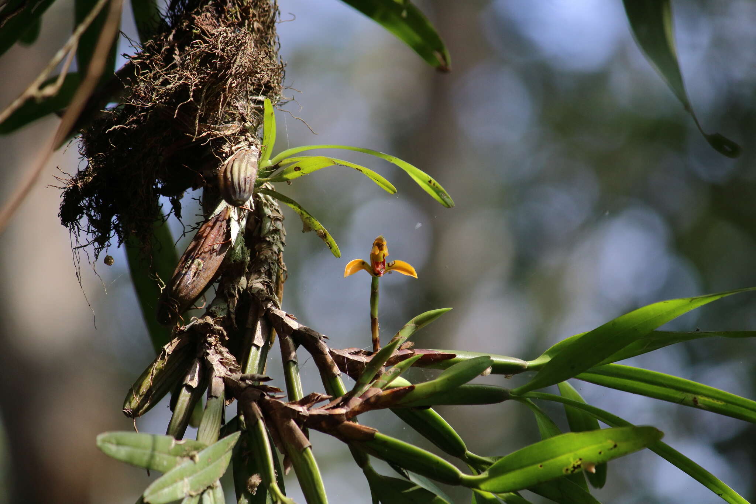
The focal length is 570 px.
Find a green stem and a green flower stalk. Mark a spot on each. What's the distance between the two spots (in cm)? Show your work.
Green stem: at (374, 314), depth ≈ 26.7 cm
Green flower stalk: at (377, 273), depth ≈ 27.0 cm
Offset across the image ≈ 1.9 cm
Depth offset = 27.0 − 26.7 = 0.3 cm
Total distance = √(offset across the image² + depth offset²) = √(1.9² + 0.3²) = 1.9 cm
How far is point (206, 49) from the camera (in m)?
0.285
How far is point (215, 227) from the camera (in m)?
0.261
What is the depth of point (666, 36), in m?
0.239
